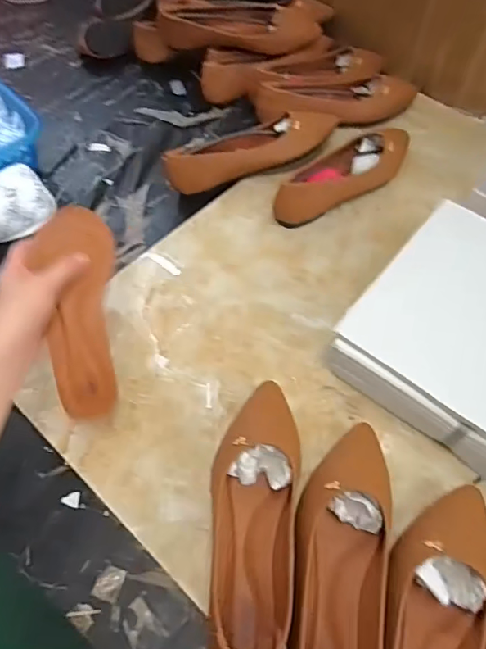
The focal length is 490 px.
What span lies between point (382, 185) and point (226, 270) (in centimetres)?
26.8

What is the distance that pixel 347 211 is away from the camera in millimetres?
680

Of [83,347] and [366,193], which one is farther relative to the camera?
[366,193]

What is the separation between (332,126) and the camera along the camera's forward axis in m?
0.72

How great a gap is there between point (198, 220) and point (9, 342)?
1.106ft

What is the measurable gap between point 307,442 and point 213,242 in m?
0.28

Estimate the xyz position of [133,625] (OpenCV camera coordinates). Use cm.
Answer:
(-9.7, 26.7, 43.2)

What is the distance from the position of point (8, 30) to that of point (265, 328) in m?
0.81

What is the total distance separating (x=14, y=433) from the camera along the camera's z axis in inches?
19.90

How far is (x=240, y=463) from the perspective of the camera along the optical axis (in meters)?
0.47

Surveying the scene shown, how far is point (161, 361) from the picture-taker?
1.835 ft

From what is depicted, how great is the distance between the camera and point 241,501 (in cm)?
46.9

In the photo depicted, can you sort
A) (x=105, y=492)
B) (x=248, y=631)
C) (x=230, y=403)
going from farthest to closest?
(x=230, y=403), (x=105, y=492), (x=248, y=631)

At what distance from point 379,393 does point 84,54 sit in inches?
31.56

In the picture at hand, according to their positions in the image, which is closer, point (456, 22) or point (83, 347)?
point (83, 347)

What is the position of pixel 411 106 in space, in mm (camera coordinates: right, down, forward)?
(280, -361, 804)

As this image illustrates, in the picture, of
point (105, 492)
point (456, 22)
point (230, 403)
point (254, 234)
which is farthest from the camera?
point (456, 22)

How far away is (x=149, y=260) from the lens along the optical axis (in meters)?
0.63

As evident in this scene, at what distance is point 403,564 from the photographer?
1.420 ft

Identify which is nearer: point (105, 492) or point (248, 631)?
point (248, 631)

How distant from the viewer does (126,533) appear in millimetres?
471

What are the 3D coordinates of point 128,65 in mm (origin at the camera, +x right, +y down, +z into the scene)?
(-211, -474, 892)

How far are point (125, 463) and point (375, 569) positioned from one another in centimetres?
26.1
